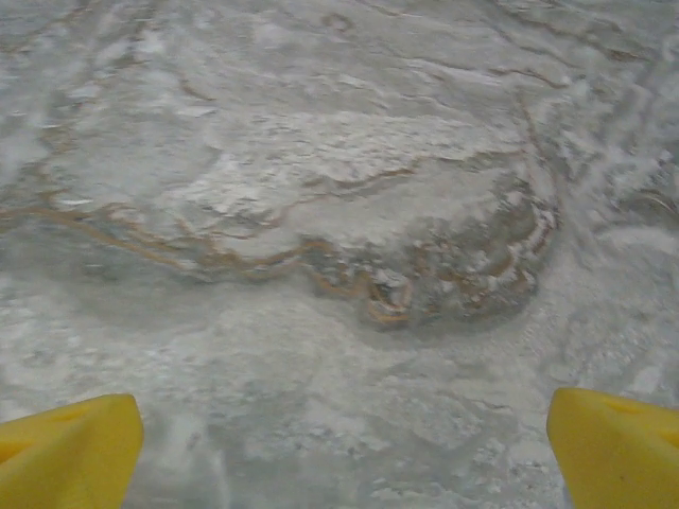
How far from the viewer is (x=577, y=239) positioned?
183 mm

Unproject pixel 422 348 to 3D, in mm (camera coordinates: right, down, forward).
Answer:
(30, 35, 154)

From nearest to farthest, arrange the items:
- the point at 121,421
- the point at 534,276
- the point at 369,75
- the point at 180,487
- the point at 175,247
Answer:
the point at 121,421, the point at 180,487, the point at 175,247, the point at 534,276, the point at 369,75

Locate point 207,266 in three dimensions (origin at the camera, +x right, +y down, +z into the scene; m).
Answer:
(-0.048, 0.004, 0.149)

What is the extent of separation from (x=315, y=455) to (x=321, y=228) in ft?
0.265

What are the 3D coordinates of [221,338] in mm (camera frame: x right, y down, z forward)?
(-41, 29, 142)

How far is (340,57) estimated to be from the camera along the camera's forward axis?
0.639 feet

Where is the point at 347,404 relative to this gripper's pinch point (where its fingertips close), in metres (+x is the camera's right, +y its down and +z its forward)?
(0.001, 0.016, 0.049)

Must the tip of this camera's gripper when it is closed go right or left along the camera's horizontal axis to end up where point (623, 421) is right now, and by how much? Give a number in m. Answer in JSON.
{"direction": "right", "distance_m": 0.049}

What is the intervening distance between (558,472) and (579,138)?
15.3 cm

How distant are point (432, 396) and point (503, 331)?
1.55 inches

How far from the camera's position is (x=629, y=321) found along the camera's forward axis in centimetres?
17.3

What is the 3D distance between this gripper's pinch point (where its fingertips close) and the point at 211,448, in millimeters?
61

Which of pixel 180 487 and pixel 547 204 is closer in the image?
pixel 180 487

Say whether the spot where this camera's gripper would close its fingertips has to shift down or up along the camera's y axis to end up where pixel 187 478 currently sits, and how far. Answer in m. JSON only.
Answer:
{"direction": "down", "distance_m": 0.033}

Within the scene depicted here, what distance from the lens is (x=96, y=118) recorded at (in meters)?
0.162

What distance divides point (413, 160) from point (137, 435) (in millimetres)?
144

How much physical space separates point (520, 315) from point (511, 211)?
0.047m

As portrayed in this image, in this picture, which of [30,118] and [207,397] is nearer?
[207,397]

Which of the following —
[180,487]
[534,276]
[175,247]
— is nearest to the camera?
[180,487]

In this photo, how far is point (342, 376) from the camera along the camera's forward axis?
0.145m

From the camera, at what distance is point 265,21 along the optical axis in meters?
0.194

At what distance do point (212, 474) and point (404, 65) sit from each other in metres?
0.190

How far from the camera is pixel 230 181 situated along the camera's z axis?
16.2cm

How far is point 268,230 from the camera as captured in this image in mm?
158

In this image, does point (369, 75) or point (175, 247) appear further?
point (369, 75)

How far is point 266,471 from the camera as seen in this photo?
131 mm
